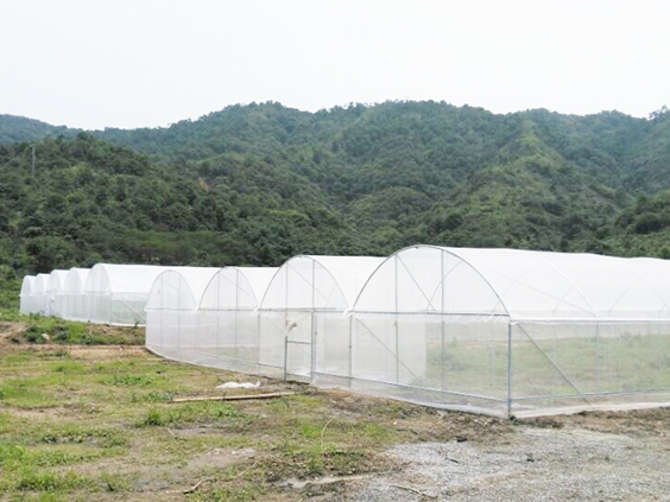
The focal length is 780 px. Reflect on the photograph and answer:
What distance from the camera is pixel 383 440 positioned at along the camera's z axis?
525 inches

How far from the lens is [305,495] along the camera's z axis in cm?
965

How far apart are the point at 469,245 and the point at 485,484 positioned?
54706 millimetres

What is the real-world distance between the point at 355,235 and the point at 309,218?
514 cm

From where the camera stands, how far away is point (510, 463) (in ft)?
38.2

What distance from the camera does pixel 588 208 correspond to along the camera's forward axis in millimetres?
74950

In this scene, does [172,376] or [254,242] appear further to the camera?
[254,242]

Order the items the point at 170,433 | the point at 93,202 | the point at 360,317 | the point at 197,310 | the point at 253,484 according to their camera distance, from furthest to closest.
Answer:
the point at 93,202, the point at 197,310, the point at 360,317, the point at 170,433, the point at 253,484

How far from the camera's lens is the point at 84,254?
205 feet

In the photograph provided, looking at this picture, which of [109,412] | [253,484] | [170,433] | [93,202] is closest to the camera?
[253,484]

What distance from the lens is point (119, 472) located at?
1074 centimetres

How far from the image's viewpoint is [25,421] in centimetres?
1471

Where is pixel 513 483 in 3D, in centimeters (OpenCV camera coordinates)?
(238, 310, 1034)

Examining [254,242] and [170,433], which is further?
[254,242]

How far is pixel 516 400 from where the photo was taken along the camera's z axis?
15464mm

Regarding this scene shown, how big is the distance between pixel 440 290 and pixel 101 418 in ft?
25.6

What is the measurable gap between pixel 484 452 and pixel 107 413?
8.06m

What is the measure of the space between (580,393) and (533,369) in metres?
1.33

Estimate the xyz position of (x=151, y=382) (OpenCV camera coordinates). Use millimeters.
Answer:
(-5138, 3692, 21703)

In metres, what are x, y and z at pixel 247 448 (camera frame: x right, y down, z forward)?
(-1.42, 3.21, 12.61)

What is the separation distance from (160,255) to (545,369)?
52824 millimetres

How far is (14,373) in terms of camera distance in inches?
939
